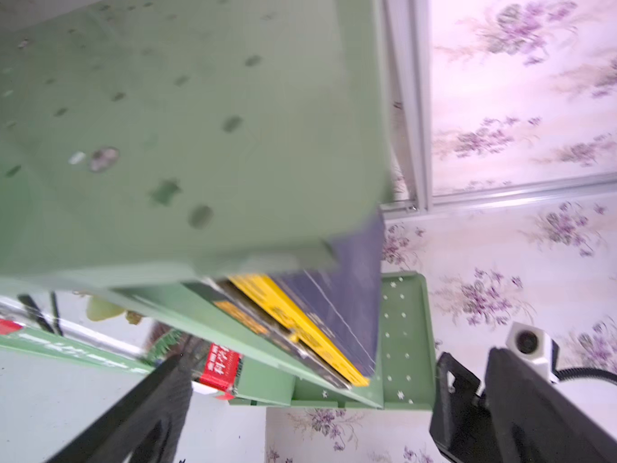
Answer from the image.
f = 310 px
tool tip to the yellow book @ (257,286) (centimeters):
4.3
